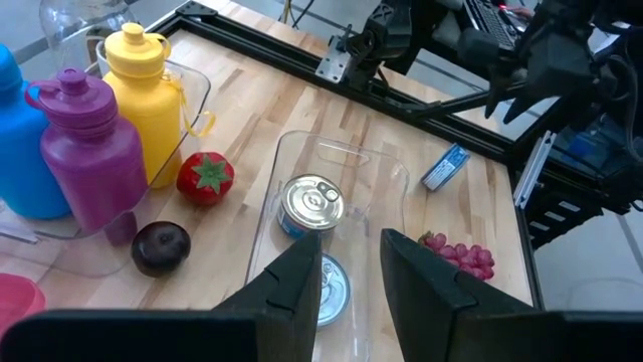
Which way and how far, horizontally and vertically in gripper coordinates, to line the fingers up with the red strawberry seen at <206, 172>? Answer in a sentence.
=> The sideways and vertical offset from the gripper's axis to the red strawberry seen at <206, 172> is 15.0 centimeters to the left and 6.2 centimeters down.
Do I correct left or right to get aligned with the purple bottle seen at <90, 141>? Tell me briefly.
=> My answer: left.
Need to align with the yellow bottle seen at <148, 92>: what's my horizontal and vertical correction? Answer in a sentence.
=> Translate 18.3 centimeters to the left and 3.2 centimeters up.
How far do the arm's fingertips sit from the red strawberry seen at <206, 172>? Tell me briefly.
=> About 31.4 centimeters from the red strawberry seen at <206, 172>.
